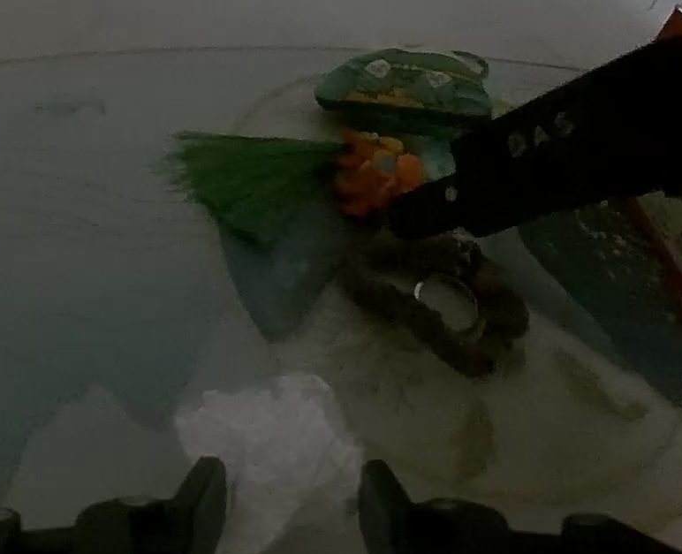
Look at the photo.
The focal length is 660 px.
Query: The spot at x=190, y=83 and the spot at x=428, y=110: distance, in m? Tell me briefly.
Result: Approximately 0.107 m.
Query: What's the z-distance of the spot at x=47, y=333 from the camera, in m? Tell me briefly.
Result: The camera is 0.187 m from the spot at x=47, y=333.
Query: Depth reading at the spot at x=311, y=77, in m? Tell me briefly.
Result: About 0.312 m from the camera.
